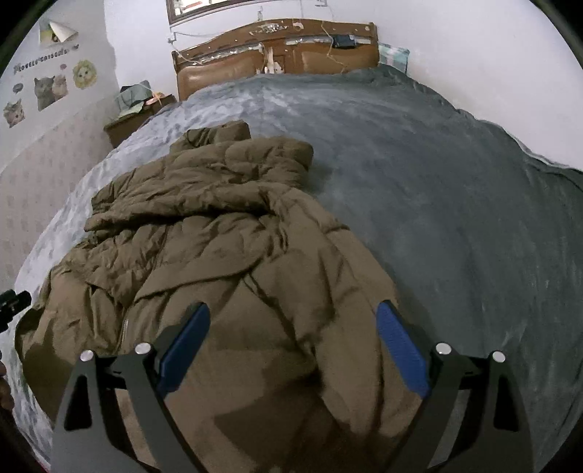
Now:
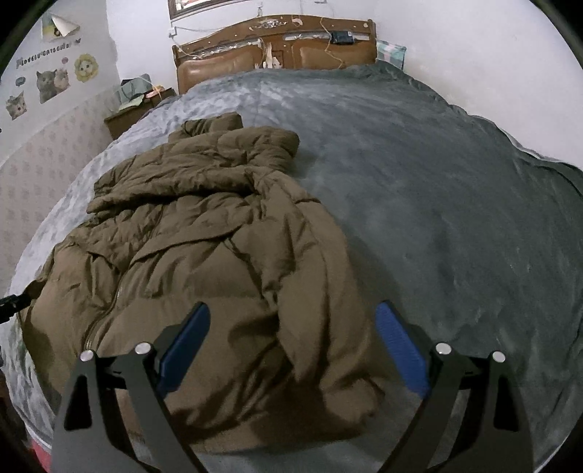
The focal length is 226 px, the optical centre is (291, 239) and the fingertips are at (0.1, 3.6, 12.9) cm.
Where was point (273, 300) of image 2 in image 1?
[311, 353]
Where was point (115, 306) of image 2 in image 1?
[121, 348]
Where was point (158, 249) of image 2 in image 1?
[166, 287]
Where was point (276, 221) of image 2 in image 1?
[306, 257]
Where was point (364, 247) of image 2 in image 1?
[393, 276]
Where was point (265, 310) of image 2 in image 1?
[303, 366]
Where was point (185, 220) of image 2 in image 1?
[194, 247]
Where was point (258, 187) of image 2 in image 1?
[274, 208]
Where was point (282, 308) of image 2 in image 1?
[324, 364]
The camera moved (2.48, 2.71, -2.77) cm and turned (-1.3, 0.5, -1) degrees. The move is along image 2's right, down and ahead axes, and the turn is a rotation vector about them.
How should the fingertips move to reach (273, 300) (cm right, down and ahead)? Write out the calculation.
In image 1: (311, 353)
Lens distortion: too large to triangulate
Depth ≈ 16.8 cm
Right of the camera ≈ -1.4 cm
Down from the camera ≈ 4.7 cm
From the fingertips = (right, down, depth) − fingertips = (-1.4, 4.7, 16.8) − (0.1, 3.6, 12.9) = (-1.5, 1.1, 3.9) cm
Would the fingertips close on that exact spot? no
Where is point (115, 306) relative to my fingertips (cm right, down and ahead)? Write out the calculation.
In image 1: (121, 348)
Lens distortion: too large to triangulate
Depth ≈ 18.1 cm
Right of the camera ≈ -19.2 cm
Down from the camera ≈ 7.3 cm
From the fingertips = (right, down, depth) − fingertips = (-19.2, 7.3, 18.1) − (0.1, 3.6, 12.9) = (-19.3, 3.7, 5.2) cm
Would the fingertips close on that exact spot? no
